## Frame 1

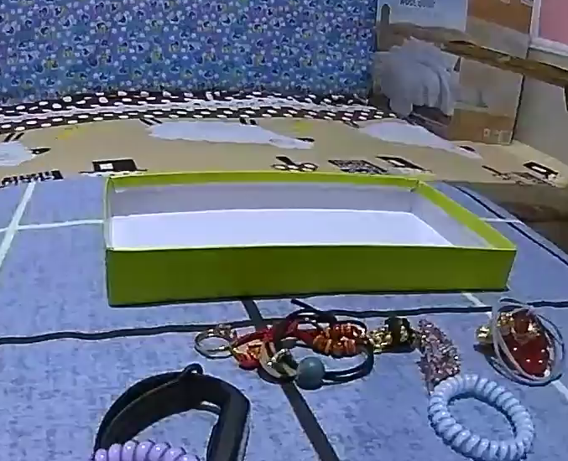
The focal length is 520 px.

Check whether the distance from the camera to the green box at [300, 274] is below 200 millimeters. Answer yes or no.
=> no
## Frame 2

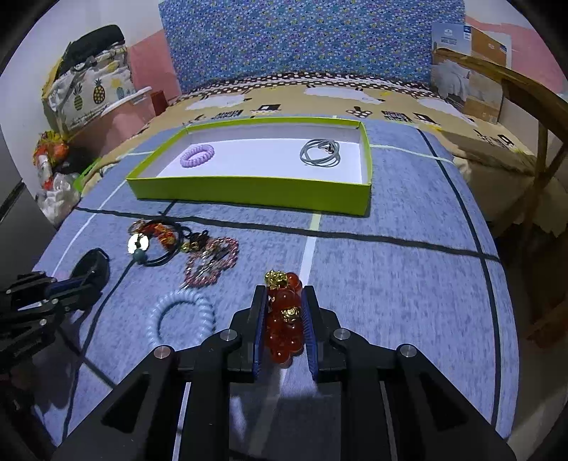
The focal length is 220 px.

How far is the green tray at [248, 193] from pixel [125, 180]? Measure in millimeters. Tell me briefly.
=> Straight line: 258 millimeters.
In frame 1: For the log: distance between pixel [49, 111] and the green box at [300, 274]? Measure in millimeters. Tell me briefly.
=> I'd say 1160 millimeters.
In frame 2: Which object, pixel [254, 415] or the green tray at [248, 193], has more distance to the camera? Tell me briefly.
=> The more distant is the green tray at [248, 193].
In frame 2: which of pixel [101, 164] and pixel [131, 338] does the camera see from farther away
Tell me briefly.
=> It's pixel [101, 164].
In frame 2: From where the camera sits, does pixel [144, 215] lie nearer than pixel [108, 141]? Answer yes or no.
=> yes
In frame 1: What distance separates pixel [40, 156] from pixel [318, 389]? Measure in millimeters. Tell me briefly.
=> ~796 millimeters
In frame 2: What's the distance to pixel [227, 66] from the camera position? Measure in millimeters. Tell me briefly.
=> I'd say 1033 millimeters.
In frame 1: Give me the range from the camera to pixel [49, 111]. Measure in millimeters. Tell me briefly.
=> Depth: 1226 millimeters.
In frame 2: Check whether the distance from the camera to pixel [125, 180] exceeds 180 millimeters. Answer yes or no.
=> yes
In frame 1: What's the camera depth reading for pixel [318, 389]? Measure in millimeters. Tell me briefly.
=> I'd say 222 millimeters.
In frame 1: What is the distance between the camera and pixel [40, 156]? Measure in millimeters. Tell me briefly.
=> Depth: 847 millimeters.
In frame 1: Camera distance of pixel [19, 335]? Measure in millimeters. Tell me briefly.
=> 234 millimeters.
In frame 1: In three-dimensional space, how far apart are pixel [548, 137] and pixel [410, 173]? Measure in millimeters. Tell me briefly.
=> Best guess: 791 millimeters.
